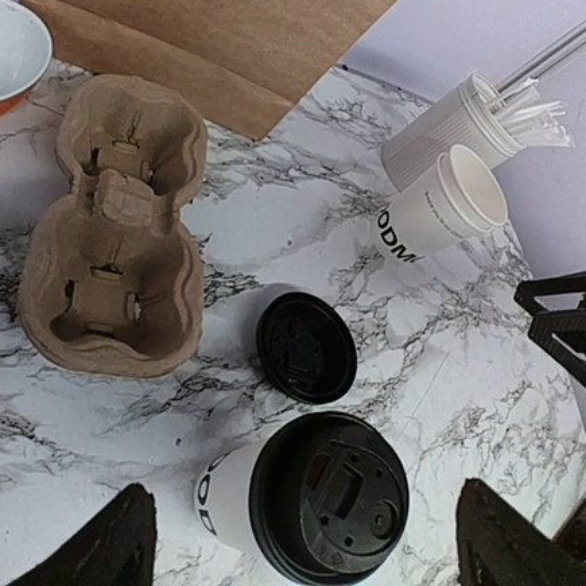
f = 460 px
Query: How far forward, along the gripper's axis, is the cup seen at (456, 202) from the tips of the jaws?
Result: About 313 mm along the axis.
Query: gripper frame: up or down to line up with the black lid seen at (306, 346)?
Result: It's down.
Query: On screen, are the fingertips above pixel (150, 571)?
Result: Yes.
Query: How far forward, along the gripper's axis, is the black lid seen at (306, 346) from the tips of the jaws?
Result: About 242 mm along the axis.
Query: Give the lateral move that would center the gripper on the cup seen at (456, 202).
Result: That's 135 mm right.
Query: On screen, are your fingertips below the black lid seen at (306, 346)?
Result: Yes.
